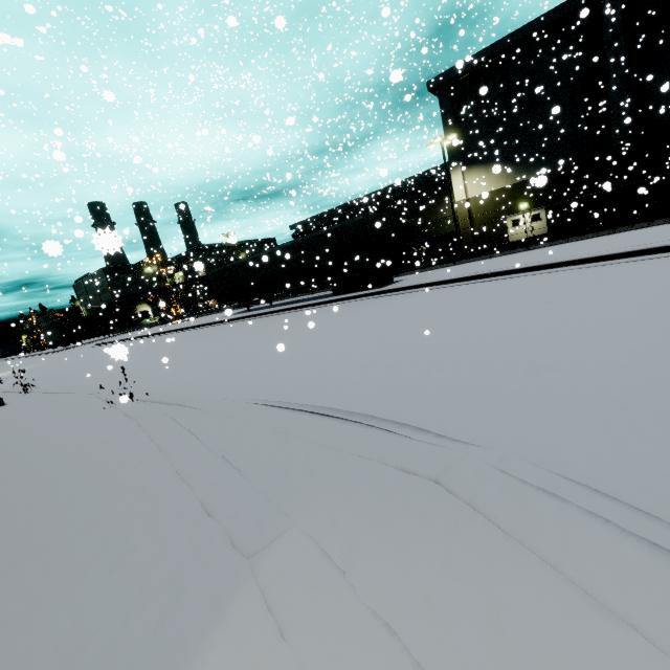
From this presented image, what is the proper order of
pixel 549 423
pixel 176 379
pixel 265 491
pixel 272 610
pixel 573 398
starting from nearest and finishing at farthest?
pixel 272 610 < pixel 265 491 < pixel 549 423 < pixel 573 398 < pixel 176 379

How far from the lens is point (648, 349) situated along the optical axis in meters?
3.64

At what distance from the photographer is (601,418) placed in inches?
104

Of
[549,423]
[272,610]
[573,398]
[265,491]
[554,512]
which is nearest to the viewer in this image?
[272,610]

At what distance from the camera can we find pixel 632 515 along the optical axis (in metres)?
1.69

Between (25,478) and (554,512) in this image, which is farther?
(25,478)

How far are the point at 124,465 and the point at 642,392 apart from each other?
484cm

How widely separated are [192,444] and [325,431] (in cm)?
148

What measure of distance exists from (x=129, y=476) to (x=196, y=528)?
1.39 meters

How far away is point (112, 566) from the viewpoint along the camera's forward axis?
6.47ft

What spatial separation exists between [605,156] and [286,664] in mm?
35098

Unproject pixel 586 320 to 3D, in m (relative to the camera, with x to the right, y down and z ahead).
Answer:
(3.79, -0.21, 5.04)

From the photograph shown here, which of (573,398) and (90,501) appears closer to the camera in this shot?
(90,501)

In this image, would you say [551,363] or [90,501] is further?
[551,363]

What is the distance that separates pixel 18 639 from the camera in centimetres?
165

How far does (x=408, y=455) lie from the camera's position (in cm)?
229

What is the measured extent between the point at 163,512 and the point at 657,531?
9.47 feet

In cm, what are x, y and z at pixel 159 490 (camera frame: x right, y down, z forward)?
(-142, 126, 271)

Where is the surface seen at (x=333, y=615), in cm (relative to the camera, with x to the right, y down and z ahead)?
(-1, 113, 136)

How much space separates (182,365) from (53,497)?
753 centimetres

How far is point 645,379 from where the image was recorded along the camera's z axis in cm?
304

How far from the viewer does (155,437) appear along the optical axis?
12.6 feet

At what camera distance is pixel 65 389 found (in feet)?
30.6
